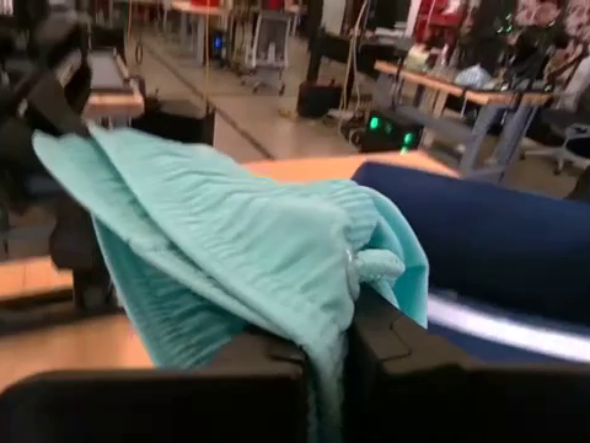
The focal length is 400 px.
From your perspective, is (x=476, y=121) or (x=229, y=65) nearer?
(x=476, y=121)

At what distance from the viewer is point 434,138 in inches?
152.48

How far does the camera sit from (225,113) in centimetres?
430.8

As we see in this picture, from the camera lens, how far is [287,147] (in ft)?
12.060

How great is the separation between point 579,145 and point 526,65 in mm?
1494

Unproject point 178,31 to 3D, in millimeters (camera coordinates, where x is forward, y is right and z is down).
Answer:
(5534, -1648, -2685)

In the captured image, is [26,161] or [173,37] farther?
[173,37]

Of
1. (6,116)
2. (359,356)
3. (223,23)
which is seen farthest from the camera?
(223,23)

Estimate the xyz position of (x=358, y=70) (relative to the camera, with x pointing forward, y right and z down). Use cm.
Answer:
(401.5, 62.2, -149.8)

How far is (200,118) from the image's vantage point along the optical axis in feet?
8.337

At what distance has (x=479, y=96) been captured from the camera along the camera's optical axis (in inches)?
117.38

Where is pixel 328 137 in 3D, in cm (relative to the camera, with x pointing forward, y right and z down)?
(407.8, 33.3, -85.2)

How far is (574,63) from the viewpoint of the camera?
4051 millimetres

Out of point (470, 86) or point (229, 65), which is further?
point (229, 65)

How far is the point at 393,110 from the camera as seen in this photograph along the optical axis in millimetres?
3719

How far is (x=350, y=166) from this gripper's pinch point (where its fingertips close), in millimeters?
1200

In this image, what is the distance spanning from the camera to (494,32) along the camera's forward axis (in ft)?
10.688

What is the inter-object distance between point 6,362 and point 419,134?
3649 mm

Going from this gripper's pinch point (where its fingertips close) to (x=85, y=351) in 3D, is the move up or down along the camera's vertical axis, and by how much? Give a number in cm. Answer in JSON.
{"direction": "down", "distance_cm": 17.5}

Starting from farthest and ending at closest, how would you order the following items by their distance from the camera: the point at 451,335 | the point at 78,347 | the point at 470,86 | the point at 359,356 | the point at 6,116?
1. the point at 470,86
2. the point at 78,347
3. the point at 451,335
4. the point at 6,116
5. the point at 359,356

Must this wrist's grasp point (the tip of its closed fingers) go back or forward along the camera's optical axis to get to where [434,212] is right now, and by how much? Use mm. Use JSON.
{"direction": "forward", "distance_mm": 553}

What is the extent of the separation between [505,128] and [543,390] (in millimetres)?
4510

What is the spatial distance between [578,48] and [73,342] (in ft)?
16.091

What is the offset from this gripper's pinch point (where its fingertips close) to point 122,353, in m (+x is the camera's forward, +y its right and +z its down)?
(0.474, -0.264, 0.180)

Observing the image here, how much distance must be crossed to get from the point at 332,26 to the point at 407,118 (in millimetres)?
1328

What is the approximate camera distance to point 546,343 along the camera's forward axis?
37.6cm

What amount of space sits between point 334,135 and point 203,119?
6.221 feet
